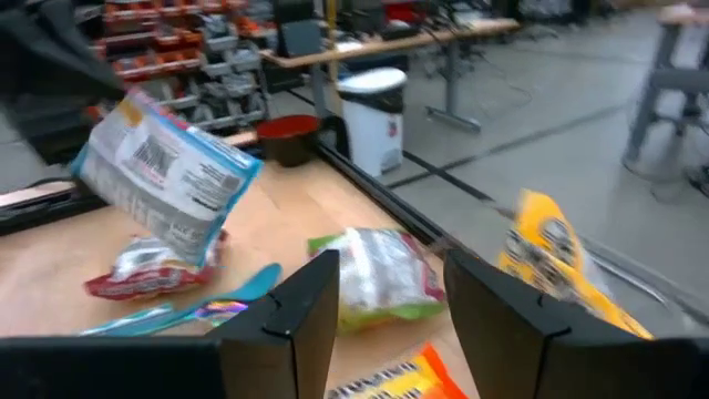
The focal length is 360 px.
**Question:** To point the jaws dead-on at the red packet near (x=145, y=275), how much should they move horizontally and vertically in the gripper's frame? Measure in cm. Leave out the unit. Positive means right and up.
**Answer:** -22.4, -14.1

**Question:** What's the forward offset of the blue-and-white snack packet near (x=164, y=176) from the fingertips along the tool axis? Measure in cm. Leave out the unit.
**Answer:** 16.4

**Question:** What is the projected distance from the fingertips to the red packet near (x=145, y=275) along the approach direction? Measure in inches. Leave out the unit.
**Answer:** 8.5

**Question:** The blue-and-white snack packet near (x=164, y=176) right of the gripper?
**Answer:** no

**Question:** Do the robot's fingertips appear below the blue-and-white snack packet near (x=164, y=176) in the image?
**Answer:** yes

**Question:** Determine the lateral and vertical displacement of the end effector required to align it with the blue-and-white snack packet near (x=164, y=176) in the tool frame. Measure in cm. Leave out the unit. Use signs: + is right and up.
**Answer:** -15.6, -2.2

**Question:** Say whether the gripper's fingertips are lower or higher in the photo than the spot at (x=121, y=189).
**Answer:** lower

